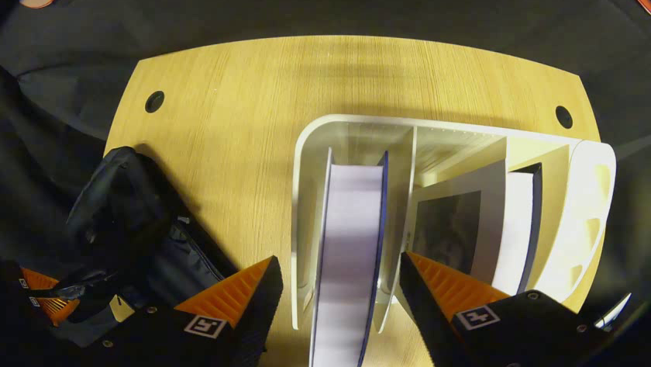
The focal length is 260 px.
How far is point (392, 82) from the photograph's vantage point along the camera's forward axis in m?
0.361

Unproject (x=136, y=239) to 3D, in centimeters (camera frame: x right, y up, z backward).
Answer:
(-30.4, -11.4, -30.9)

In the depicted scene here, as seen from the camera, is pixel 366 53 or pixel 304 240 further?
pixel 366 53

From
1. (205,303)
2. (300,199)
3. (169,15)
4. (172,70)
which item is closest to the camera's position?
(205,303)

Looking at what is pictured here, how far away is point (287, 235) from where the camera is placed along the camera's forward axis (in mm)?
351

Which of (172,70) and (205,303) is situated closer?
(205,303)

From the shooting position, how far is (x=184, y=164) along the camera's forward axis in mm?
383

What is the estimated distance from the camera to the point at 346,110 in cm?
36.4

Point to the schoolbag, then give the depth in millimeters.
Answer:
[142, 236], 315 millimeters

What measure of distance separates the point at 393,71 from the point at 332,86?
10.8 centimetres

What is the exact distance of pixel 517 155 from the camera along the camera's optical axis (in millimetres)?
198

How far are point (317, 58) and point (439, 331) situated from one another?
0.440 metres

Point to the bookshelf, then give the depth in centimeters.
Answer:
[312, 139], 18.1 centimeters

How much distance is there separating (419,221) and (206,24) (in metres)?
0.477

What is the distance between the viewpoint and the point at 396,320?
0.350 metres

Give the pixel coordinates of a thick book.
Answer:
(348,244)

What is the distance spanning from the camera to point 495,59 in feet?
1.109

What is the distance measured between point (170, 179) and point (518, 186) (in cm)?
47.1

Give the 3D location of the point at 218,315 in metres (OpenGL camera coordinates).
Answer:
(-0.046, -0.067, -0.087)

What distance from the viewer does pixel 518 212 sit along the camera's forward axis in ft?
0.362
